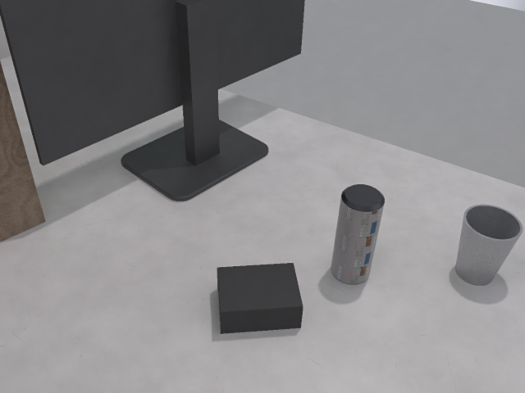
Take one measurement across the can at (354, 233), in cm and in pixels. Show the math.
Real size ≈ 5.1 cm
Endpoints: (336, 230), (377, 238)
Size in the image = √((377 − 336)² + (238 − 230)²) = 42 px
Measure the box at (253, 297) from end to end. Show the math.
Real size ≈ 9.9 cm
Endpoints: (218, 300), (301, 295)
Size in the image = √((301 − 218)² + (300 − 295)²) = 83 px
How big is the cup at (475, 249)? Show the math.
Real size ≈ 10.7 cm
Endpoints: (459, 276), (502, 208)
Size in the image = √((502 − 459)² + (276 − 208)²) = 80 px
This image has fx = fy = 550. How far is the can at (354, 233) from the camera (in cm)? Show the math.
Distance = focal length × real size ÷ size in the image = 550 × 5.1 ÷ 42 = 66.8 cm
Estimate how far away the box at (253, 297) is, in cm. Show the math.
Distance = focal length × real size ÷ size in the image = 550 × 9.9 ÷ 83 = 65.6 cm
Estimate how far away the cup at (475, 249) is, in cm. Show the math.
Distance = focal length × real size ÷ size in the image = 550 × 10.7 ÷ 80 = 73.6 cm
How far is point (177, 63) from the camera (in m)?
0.831
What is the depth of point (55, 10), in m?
0.652
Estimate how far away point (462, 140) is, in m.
2.840
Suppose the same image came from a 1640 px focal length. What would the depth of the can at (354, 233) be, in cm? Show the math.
Distance = focal length × real size ÷ size in the image = 1640 × 5.1 ÷ 42 = 199.1 cm
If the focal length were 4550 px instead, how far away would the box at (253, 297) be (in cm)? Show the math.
Distance = focal length × real size ÷ size in the image = 4550 × 9.9 ÷ 83 = 542.7 cm
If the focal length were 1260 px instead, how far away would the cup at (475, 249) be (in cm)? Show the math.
Distance = focal length × real size ÷ size in the image = 1260 × 10.7 ÷ 80 = 168.5 cm
